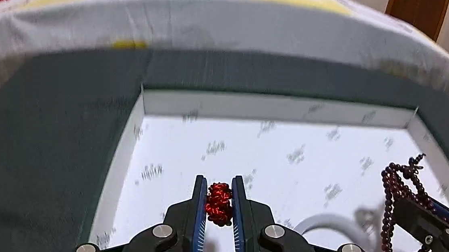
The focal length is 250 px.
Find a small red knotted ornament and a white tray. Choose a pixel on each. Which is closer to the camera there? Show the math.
Small red knotted ornament: at (218, 203), depth ≈ 11.1 cm
White tray: at (260, 105), depth ≈ 23.9 cm
Comparison: 11.1 < 23.9
Closer to the camera: small red knotted ornament
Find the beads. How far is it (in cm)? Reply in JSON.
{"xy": [387, 193], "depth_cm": 13.9}
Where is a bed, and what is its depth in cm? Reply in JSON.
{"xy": [179, 0], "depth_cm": 40.7}
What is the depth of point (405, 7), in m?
1.572
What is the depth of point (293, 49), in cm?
43.3
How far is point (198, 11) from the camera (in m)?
0.411
